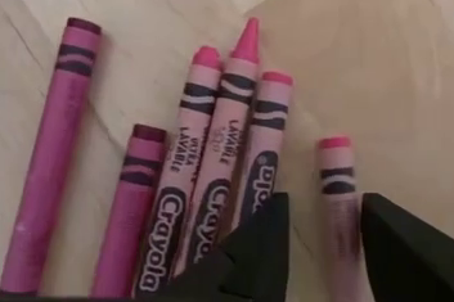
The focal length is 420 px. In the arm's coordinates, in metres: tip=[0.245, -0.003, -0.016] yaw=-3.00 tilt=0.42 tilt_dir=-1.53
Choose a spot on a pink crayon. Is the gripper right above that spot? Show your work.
Pink crayon: at (145, 143)
Going straight down, the gripper lands at: (330, 207)
Error right in the picture ≈ -0.045 m
Error up in the picture ≈ 0.017 m
Picture right, in the arm's axes = (cos(yaw), sin(yaw)) = (cos(-3.00), sin(-3.00)) = (-0.990, -0.141)
Picture up, in the arm's axes = (-sin(yaw), cos(yaw)) = (0.141, -0.990)
Move = error right × picture right + error up × picture up = -0.045 × (-0.990, -0.141) + 0.017 × (0.141, -0.990) = (0.047, -0.010) m
New position = tip + move = (0.245, -0.003) + (0.047, -0.010) = (0.292, -0.013) m
Length of the move = √(0.047² + (-0.010)²) = 0.048 m
Lined up (within 0.02 m)? 0.048 ≥ 0.02, so no
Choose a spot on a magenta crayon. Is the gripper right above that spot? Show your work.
Magenta crayon: at (57, 134)
Going straight down, the gripper lands at: (330, 207)
Error right in the picture ≈ -0.067 m
Error up in the picture ≈ 0.019 m
Picture right, in the arm's axes = (cos(yaw), sin(yaw)) = (cos(-3.00), sin(-3.00)) = (-0.990, -0.141)
Picture up, in the arm's axes = (-sin(yaw), cos(yaw)) = (0.141, -0.990)
Move = error right × picture right + error up × picture up = -0.067 × (-0.990, -0.141) + 0.019 × (0.141, -0.990) = (0.069, -0.009) m
New position = tip + move = (0.245, -0.003) + (0.069, -0.009) = (0.314, -0.012) m
Length of the move = √(0.069² + (-0.009)²) = 0.070 m
Lined up (within 0.02 m)? 0.070 ≥ 0.02, so no
